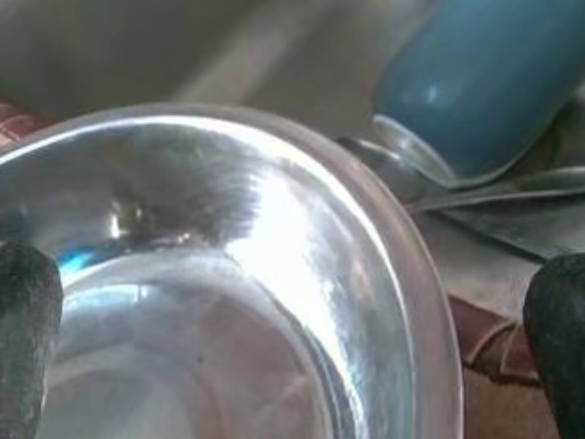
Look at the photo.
estimated depth of the surface at 59,180 ... 162 millimetres
distance the surface at 281,22 to the surface at 171,13 ... 84 millimetres
the surface at 338,393 range from camera ... 123 millimetres
d(the surface at 59,180, the surface at 406,103) ... 219 millimetres
Euclidean the surface at 207,116–the surface at 338,393 ... 61 millimetres
the surface at 184,438 depth value ... 134 millimetres
camera-to-surface at 171,13 distance ... 436 millimetres
closest to lens, the surface at 207,116 or the surface at 406,103 ... the surface at 207,116
